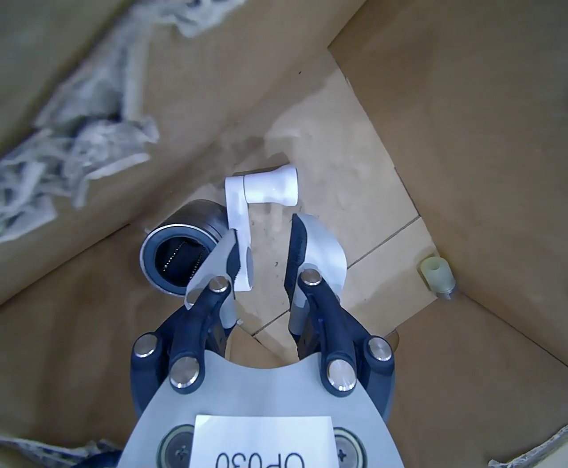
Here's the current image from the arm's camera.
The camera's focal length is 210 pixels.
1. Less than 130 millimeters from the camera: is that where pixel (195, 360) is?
yes
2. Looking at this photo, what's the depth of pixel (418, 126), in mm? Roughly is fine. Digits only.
133
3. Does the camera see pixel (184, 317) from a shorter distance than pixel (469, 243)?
yes
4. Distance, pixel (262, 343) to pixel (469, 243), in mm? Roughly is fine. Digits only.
226
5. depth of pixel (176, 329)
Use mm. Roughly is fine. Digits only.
72
